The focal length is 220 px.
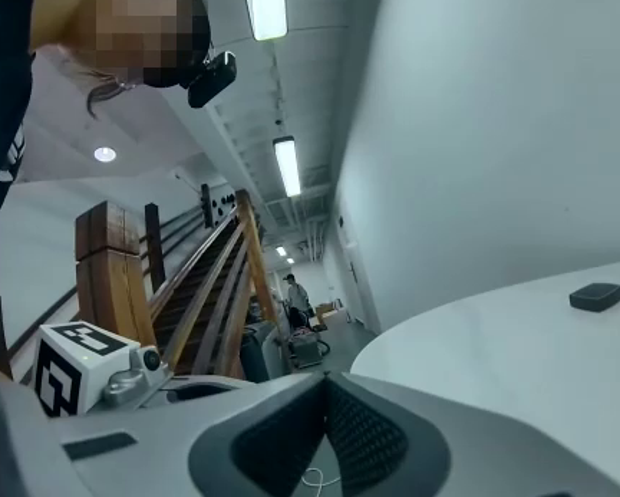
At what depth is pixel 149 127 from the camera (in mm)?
2788

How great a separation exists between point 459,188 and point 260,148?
87.03 inches

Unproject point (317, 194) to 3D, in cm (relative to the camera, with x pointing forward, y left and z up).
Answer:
(341.4, -12.1, 86.2)

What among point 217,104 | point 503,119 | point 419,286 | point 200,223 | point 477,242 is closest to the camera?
point 503,119

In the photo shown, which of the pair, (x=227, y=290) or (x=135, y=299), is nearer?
(x=135, y=299)

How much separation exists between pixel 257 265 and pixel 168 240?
176.4 centimetres

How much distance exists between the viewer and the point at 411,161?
1.057m

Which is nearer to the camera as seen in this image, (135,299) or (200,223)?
(135,299)

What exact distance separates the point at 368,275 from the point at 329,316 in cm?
248.7

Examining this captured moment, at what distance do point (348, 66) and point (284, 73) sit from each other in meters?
0.505

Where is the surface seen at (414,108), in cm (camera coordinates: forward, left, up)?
(87.9, -48.5, 68.2)

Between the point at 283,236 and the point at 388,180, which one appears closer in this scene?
the point at 388,180

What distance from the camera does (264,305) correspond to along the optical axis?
238.9 cm

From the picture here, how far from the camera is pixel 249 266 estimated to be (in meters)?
2.422

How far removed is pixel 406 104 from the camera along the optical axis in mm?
925

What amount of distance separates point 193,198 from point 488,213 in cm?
534.8

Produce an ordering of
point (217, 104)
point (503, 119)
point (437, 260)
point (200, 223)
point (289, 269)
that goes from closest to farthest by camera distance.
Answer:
point (503, 119), point (437, 260), point (217, 104), point (200, 223), point (289, 269)

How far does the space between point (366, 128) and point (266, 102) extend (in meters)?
0.977

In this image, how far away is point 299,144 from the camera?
2.478m

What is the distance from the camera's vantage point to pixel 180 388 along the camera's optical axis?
0.153m

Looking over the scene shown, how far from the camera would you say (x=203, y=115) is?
4.916ft

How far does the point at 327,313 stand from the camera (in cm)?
462.0

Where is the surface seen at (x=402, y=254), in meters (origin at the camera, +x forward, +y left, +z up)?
(1.454, -0.658, -0.041)
